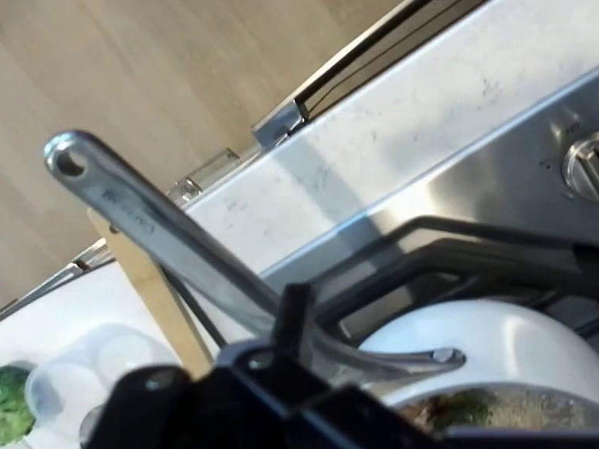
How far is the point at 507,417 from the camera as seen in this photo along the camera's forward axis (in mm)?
382

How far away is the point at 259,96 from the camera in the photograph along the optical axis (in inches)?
53.45

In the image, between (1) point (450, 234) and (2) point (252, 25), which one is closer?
(1) point (450, 234)

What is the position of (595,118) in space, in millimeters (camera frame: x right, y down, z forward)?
(189, -68, 346)

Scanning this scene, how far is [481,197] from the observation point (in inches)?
14.87

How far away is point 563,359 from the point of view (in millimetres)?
280

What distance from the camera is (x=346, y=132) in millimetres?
386

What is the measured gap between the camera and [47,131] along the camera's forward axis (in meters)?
1.49

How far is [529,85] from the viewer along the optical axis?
0.35 m

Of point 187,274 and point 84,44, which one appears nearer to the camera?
point 187,274

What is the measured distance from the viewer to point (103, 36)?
138.1cm

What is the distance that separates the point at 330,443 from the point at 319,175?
0.32 m

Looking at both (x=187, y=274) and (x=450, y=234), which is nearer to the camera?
(x=187, y=274)

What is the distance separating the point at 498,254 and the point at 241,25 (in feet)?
3.57

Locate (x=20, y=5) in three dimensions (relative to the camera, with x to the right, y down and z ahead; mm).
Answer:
(-637, -506, 1396)

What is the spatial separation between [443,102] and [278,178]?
12.5 centimetres

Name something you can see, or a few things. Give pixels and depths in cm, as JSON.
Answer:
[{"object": "pot", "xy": [513, 339], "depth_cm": 28.8}]

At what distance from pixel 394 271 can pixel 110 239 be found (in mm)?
207
